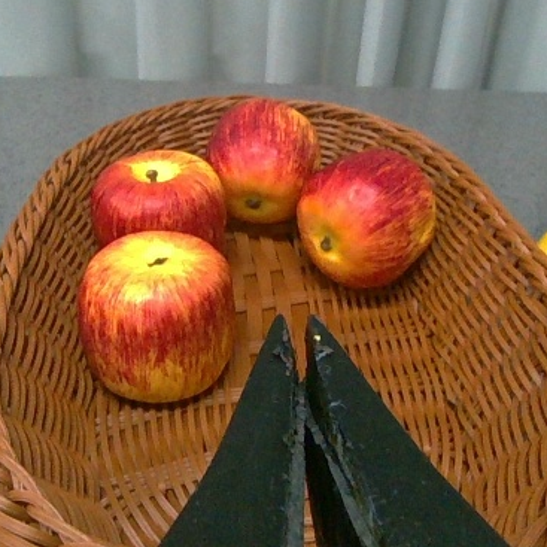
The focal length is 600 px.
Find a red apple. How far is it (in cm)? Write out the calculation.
Location: (263, 152)
Opposite edges: (232, 216), (285, 104)
Apparent size = √((285 - 232)² + (216 - 104)²) = 124 px
True size ≈ 7.4 cm
Depth = focal length × true size / apparent size = 600 × 7.4 / 124 = 35.8 cm
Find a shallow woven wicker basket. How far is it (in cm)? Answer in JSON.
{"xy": [485, 351], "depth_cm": 26.2}
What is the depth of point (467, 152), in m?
0.512
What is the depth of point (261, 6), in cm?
63.8
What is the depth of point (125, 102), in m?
0.594
